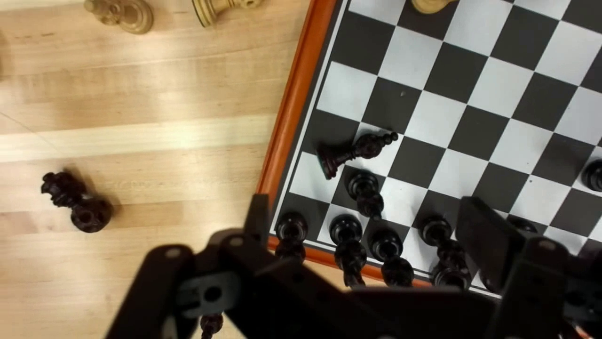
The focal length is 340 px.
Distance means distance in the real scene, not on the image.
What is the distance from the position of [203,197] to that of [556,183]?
323 millimetres

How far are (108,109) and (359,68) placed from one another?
0.23m

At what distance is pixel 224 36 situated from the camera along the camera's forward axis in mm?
292

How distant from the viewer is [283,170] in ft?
1.02

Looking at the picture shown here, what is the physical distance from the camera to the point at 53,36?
29.5 centimetres

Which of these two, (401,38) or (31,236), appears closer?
(401,38)

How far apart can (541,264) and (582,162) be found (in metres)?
0.27

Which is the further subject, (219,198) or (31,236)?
(31,236)

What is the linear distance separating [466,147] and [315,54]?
5.99 inches

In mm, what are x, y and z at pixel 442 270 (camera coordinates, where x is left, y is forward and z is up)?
(-134, 327, -95)

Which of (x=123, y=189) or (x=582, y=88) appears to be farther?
(x=123, y=189)

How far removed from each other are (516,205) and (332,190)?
16.7 centimetres

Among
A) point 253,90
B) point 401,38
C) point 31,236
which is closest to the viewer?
point 401,38

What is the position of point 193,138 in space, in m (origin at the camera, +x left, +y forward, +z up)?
(0.101, 0.320, 0.029)

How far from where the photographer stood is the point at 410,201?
1.038 ft

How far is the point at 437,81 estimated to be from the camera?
0.28 meters

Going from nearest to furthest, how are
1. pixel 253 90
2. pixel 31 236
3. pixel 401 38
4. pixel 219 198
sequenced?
pixel 401 38 → pixel 253 90 → pixel 219 198 → pixel 31 236

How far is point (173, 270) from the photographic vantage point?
0.10 meters

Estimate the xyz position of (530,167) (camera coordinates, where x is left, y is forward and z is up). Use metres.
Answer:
(-0.201, 0.302, 0.002)

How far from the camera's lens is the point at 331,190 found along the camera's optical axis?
0.32 m

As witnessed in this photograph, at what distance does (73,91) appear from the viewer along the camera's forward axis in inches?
12.21

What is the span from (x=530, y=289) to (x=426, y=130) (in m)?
0.23

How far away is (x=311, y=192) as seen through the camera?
0.32 m
